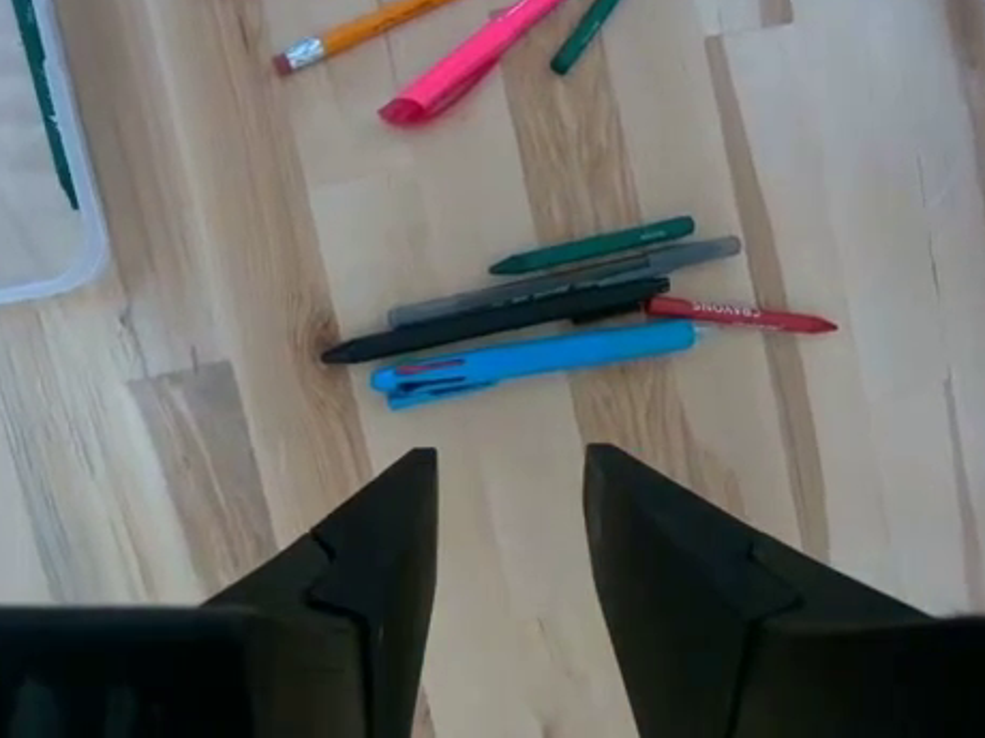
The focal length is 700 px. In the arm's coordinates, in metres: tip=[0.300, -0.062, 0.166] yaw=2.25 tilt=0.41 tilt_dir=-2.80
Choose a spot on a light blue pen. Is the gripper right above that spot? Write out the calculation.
Light blue pen: at (427, 381)
Spot straight below the gripper: (419, 422)
Gap right in the picture ≈ 0.002 m
Gap up in the picture ≈ 0.017 m
Picture right, in the arm's axes = (cos(yaw), sin(yaw)) = (cos(2.25), sin(2.25)) = (-0.628, 0.778)
Picture up, in the arm's axes = (-sin(yaw), cos(yaw)) = (-0.778, -0.628)
Move = gap right * picture right + gap up * picture up = 0.002 * (-0.628, 0.778) + 0.017 * (-0.778, -0.628) = (-0.014, -0.009) m
New position = tip + move = (0.300, -0.062) + (-0.014, -0.009) = (0.286, -0.071) m
Distance to move = sqrt((-0.014)^2 + (-0.009)^2) = 0.017 m
Lined up (within 0.02 m)? 0.017 < 0.02, so yes
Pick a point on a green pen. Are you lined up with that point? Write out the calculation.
Green pen: at (592, 22)
Spot straight below the gripper: (419, 422)
Gap right in the picture ≈ 0.071 m
Gap up in the picture ≈ 0.164 m
Picture right, in the arm's axes = (cos(yaw), sin(yaw)) = (cos(2.25), sin(2.25)) = (-0.628, 0.778)
Picture up, in the arm's axes = (-sin(yaw), cos(yaw)) = (-0.778, -0.628)
Move = gap right * picture right + gap up * picture up = 0.071 * (-0.628, 0.778) + 0.164 * (-0.778, -0.628) = (-0.172, -0.048) m
New position = tip + move = (0.300, -0.062) + (-0.172, -0.048) = (0.128, -0.110) m
Distance to move = sqrt((-0.172)^2 + (-0.048)^2) = 0.179 m
Lined up (within 0.02 m)? 0.179 >= 0.02, so no
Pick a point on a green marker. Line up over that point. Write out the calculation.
Green marker: at (664, 232)
Spot straight below the gripper: (419, 422)
Gap right in the picture ≈ 0.102 m
Gap up in the picture ≈ 0.079 m
Picture right, in the arm's axes = (cos(yaw), sin(yaw)) = (cos(2.25), sin(2.25)) = (-0.628, 0.778)
Picture up, in the arm's axes = (-sin(yaw), cos(yaw)) = (-0.778, -0.628)
Move = gap right * picture right + gap up * picture up = 0.102 * (-0.628, 0.778) + 0.079 * (-0.778, -0.628) = (-0.126, 0.030) m
New position = tip + move = (0.300, -0.062) + (-0.126, 0.030) = (0.174, -0.032) m
Distance to move = sqrt((-0.126)^2 + 0.030^2) = 0.130 m
Lined up before the move (within 0.02 m)? 0.130 >= 0.02, so no
